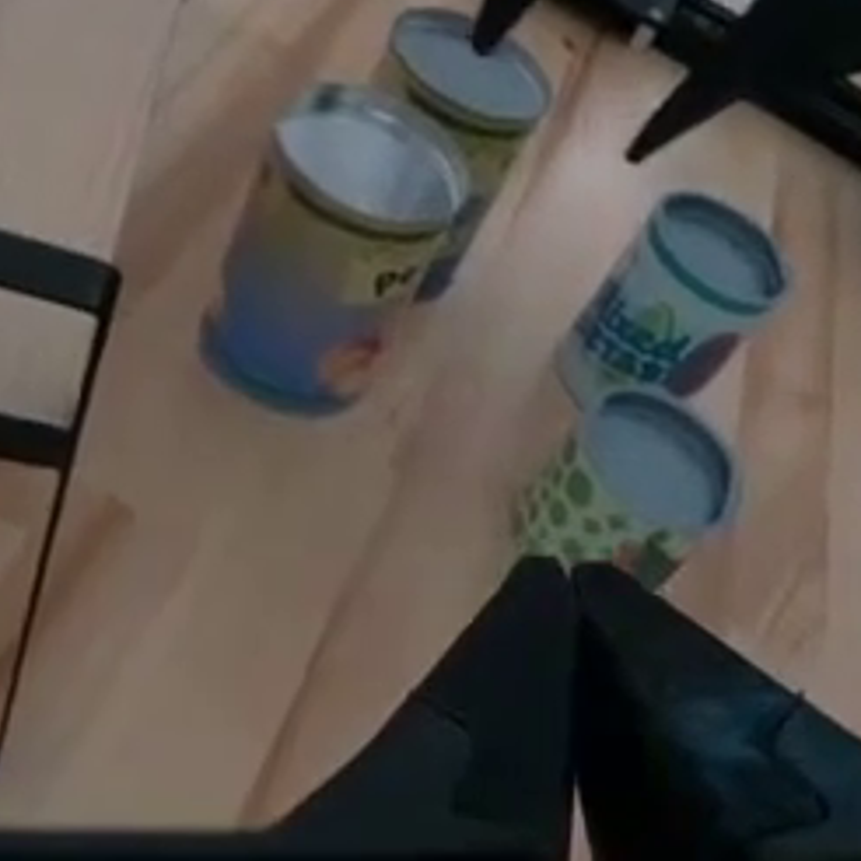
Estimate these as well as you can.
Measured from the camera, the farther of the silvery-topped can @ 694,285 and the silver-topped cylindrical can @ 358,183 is the silvery-topped can.
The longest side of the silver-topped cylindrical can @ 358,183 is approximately 5 inches.
